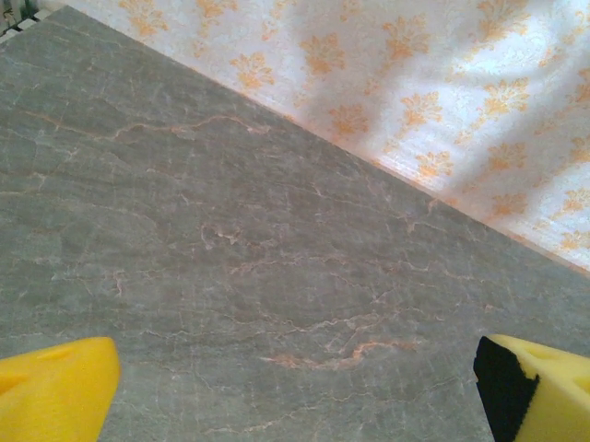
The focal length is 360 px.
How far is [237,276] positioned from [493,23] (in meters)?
0.370

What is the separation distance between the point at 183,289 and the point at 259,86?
29.4cm

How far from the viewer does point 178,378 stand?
0.896ft

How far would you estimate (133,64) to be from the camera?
1.417ft

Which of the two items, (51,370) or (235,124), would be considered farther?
(235,124)

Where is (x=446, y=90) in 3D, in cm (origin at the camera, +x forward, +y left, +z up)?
(43.7, -19.0, 15.9)

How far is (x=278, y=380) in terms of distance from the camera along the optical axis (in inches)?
11.94

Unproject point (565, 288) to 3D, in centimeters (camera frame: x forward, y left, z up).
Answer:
(55.8, -42.7, -10.4)

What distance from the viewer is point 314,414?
30.0 centimetres

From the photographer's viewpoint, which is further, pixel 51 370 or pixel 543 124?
pixel 543 124

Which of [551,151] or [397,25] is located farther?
[551,151]

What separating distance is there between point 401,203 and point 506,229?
0.210 metres

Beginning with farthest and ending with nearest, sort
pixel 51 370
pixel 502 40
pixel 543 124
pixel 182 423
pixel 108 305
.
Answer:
pixel 543 124 > pixel 502 40 > pixel 108 305 > pixel 182 423 > pixel 51 370

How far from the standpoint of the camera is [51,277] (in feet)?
0.900

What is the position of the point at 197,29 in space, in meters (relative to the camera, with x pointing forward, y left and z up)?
(0.436, 0.112, 0.233)

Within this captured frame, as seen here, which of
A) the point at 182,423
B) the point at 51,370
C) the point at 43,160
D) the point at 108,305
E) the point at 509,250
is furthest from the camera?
the point at 509,250

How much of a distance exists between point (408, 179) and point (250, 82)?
26.6cm

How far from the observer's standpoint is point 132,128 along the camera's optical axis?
0.381m

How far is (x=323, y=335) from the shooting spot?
1.126 ft

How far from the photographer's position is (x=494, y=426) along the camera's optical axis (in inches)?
3.34

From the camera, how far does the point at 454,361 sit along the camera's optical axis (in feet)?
1.281

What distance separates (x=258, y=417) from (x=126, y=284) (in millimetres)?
149

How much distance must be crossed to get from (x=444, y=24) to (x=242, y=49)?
23.2cm
